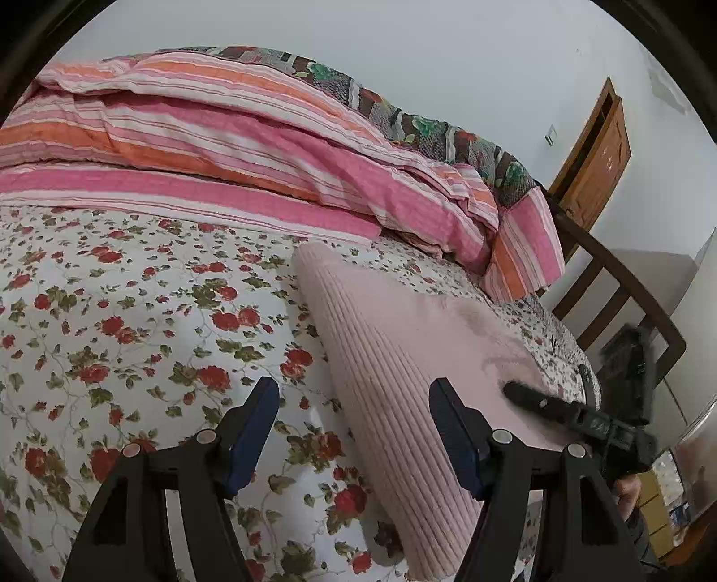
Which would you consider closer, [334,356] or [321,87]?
[334,356]

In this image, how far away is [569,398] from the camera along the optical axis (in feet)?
1.204

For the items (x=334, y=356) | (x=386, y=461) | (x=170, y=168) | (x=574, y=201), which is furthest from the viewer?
(x=574, y=201)

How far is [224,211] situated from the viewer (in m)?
0.313

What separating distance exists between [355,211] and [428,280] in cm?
17.5

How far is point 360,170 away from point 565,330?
2.079 ft

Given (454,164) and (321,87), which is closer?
(321,87)

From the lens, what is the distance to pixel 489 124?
0.731m

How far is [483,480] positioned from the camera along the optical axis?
0.200 ft

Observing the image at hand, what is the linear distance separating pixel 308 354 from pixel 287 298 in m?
0.072

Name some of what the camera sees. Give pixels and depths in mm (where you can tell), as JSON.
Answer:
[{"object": "floral sheet", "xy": [112, 336]}, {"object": "striped quilt", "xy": [224, 147], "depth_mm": 307}, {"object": "pink knit", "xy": [403, 358]}]

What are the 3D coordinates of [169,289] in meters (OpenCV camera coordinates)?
(-0.155, -0.017, 0.193)

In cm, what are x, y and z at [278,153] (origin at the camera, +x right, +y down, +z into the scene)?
(-11.0, -22.9, 34.4)

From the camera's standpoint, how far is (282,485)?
121mm

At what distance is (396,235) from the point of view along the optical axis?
58.6cm

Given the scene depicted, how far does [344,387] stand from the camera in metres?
0.175

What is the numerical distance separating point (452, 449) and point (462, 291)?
17.92 inches

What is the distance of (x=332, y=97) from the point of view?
398 mm
